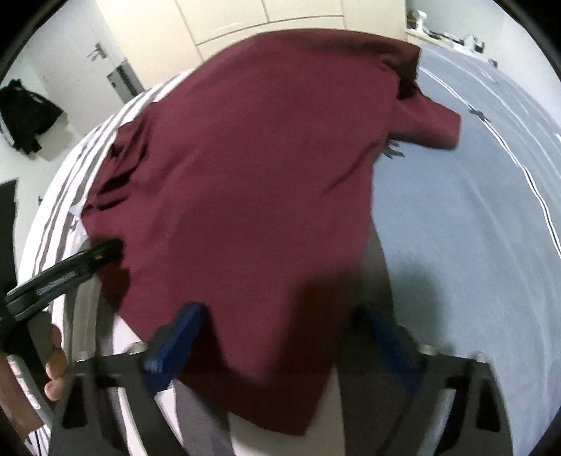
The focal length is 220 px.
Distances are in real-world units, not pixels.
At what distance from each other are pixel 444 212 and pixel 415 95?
143mm

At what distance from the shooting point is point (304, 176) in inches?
4.88

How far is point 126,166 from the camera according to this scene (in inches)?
7.45

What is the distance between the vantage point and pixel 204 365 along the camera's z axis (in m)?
0.100

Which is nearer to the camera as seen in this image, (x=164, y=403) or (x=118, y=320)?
(x=164, y=403)

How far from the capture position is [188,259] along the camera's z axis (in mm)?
124

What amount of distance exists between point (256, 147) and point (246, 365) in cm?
12.5

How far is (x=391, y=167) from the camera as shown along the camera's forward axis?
0.141 m

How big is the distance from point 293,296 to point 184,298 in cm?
6.5

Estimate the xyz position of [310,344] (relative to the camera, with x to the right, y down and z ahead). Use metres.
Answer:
(0.014, 0.049, 0.094)

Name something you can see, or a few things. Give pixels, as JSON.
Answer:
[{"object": "dark garment", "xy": [27, 119]}]

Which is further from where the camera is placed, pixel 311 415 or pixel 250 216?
pixel 250 216

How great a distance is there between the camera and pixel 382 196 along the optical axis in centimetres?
13.1

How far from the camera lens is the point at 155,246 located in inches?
5.50

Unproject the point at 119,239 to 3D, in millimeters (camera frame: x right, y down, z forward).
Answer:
(-148, -2, 158)

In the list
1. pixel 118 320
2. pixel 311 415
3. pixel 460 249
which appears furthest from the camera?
pixel 118 320

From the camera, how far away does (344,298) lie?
104 millimetres

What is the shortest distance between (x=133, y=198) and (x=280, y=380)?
0.673 feet
